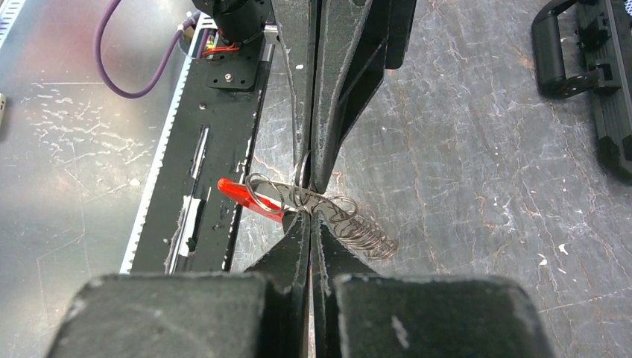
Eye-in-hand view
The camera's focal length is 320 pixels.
Question: Does pixel [86, 55] lie beyond 100cm of the camera?
Answer: no

Question: So how far is pixel [430, 33] from pixel [494, 133], in centimeters?
Answer: approximately 16.3cm

Question: quick q: pixel [494, 133] under 50cm from the cam?
Answer: yes

Question: Tell me how far into the scene pixel [520, 38] sits, measured from the camera. Give it in centimeters.
Answer: approximately 41.4cm

